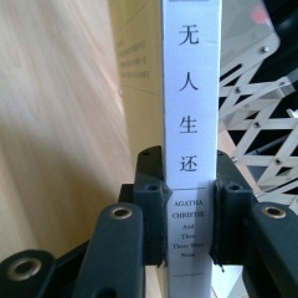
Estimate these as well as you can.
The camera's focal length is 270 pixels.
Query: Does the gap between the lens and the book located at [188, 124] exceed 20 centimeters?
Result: No.
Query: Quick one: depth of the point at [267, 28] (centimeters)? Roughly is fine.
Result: ~33 centimeters.
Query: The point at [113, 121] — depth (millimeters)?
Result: ~277 millimeters.
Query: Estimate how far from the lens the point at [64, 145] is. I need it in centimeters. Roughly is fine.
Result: ~21 centimeters.
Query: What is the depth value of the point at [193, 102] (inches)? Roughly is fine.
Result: ~3 inches.
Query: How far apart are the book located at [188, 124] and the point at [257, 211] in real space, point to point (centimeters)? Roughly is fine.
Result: ~3 centimeters.
